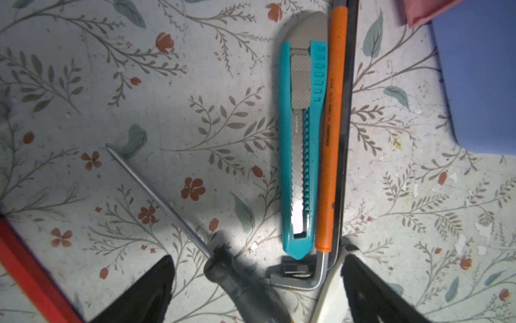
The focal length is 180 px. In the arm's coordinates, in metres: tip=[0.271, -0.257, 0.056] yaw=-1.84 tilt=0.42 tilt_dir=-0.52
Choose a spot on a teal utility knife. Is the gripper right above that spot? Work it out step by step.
Teal utility knife: at (303, 52)
Going straight down, the gripper lands at: (250, 229)
Error right in the picture ≈ 0.035 m
Error up in the picture ≈ 0.114 m
Picture right, in the arm's axes = (cos(yaw), sin(yaw)) = (cos(-1.84), sin(-1.84)) = (-0.266, -0.964)
Picture up, in the arm's axes = (-sin(yaw), cos(yaw)) = (0.964, -0.266)
Move = error right * picture right + error up * picture up = 0.035 * (-0.266, -0.964) + 0.114 * (0.964, -0.266) = (0.101, -0.064) m
Goal = tip + move = (0.271, -0.257) + (0.101, -0.064) = (0.372, -0.321) m
Distance to move = sqrt(0.101^2 + (-0.064)^2) = 0.120 m
Lined up (within 0.02 m)? 0.120 >= 0.02, so no
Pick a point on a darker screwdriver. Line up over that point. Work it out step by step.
Darker screwdriver: at (260, 307)
Going straight down, the gripper lands at: (250, 229)
Error right in the picture ≈ 0.005 m
Error up in the picture ≈ -0.042 m
Picture right, in the arm's axes = (cos(yaw), sin(yaw)) = (cos(-1.84), sin(-1.84)) = (-0.266, -0.964)
Picture up, in the arm's axes = (-sin(yaw), cos(yaw)) = (0.964, -0.266)
Move = error right * picture right + error up * picture up = 0.005 * (-0.266, -0.964) + (-0.042) * (0.964, -0.266) = (-0.042, 0.006) m
Goal = tip + move = (0.271, -0.257) + (-0.042, 0.006) = (0.229, -0.251) m
Distance to move = sqrt((-0.042)^2 + 0.006^2) = 0.042 m
Lined up before the move (within 0.02 m)? 0.042 >= 0.02, so no
